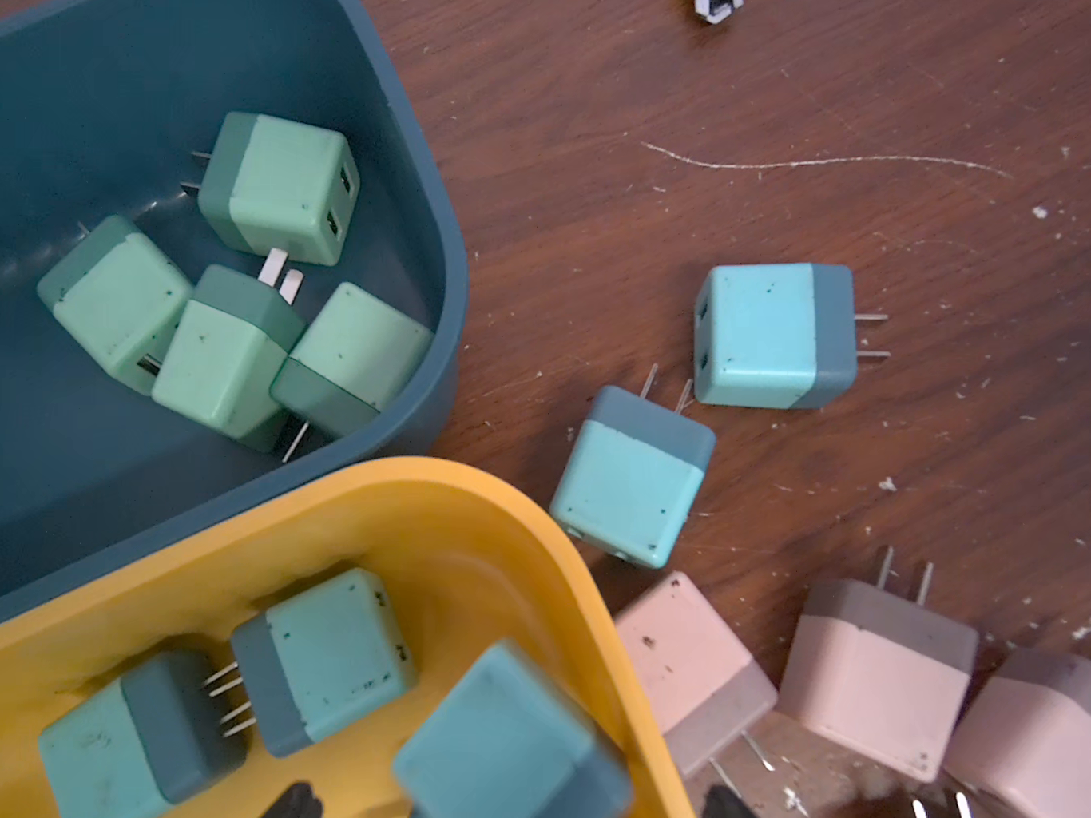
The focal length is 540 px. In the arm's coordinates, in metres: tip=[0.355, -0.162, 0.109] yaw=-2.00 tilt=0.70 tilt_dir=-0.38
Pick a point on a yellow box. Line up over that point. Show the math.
Yellow box: at (572, 566)
Spot straight below the gripper: (508, 755)
Gap right in the picture ≈ 0.016 m
Gap up in the picture ≈ 0.039 m
Picture right, in the arm's axes = (cos(yaw), sin(yaw)) = (cos(-2.00), sin(-2.00)) = (-0.416, -0.909)
Picture up, in the arm's axes = (-sin(yaw), cos(yaw)) = (0.909, -0.416)
Move = gap right × picture right + gap up × picture up = 0.016 × (-0.416, -0.909) + 0.039 × (0.909, -0.416) = (0.029, -0.031) m
New position = tip + move = (0.355, -0.162) + (0.029, -0.031) = (0.384, -0.193) m
Distance to move = √(0.029² + (-0.031)²) = 0.042 m
Lined up before the move (within 0.02 m)? 0.042 ≥ 0.02, so no
